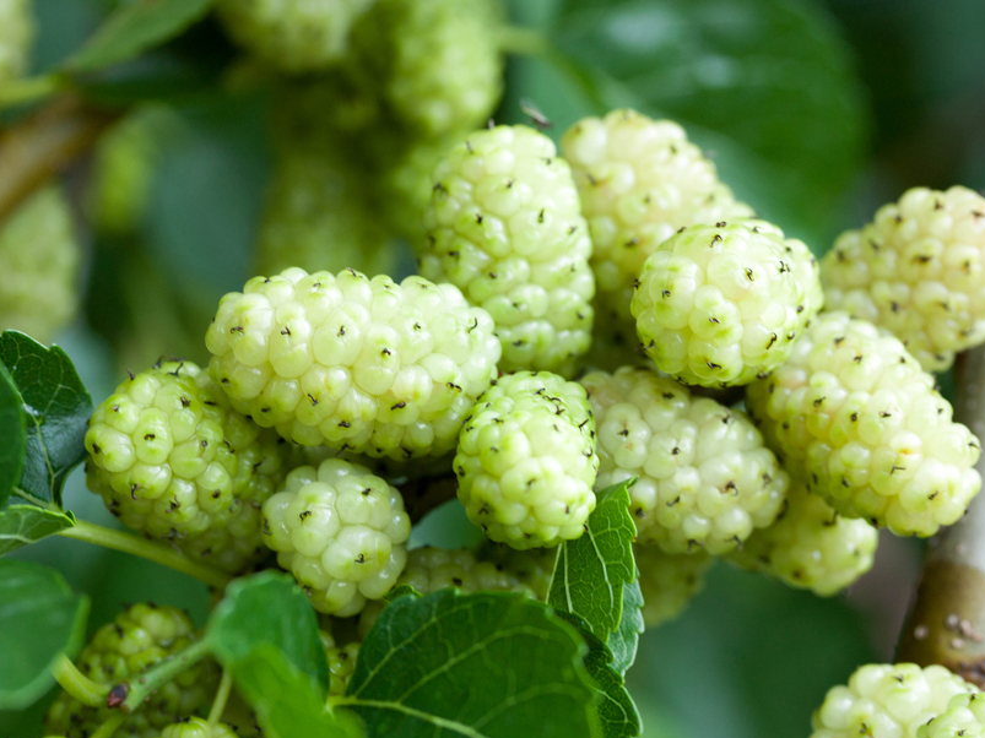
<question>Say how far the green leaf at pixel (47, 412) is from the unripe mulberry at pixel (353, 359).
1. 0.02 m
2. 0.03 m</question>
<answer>2.</answer>
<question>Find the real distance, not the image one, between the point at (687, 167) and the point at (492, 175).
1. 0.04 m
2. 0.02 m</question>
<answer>2.</answer>
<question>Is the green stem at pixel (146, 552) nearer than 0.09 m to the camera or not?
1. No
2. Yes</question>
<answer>1.</answer>
